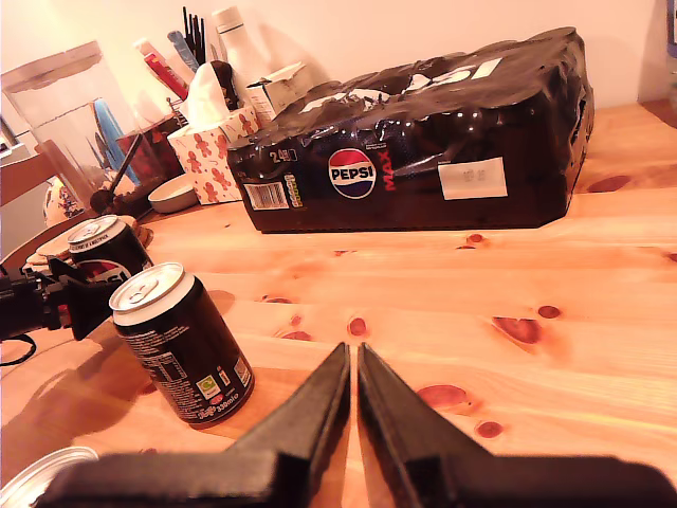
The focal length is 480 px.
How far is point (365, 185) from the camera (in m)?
0.514
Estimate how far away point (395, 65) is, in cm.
73.1
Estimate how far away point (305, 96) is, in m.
0.708
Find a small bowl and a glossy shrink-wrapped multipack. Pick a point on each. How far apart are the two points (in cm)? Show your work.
Small bowl: at (175, 195), depth ≈ 84.2 cm
Glossy shrink-wrapped multipack: at (452, 142), depth ≈ 44.2 cm
Difference in the image plane ≈ 39.7 cm
Depth difference = 84.2 - 44.2 = 40.0 cm
Distance = sqrt(difference in the image plane^2 + depth difference^2) = sqrt(39.7^2 + 40.0^2) = 56.4 cm
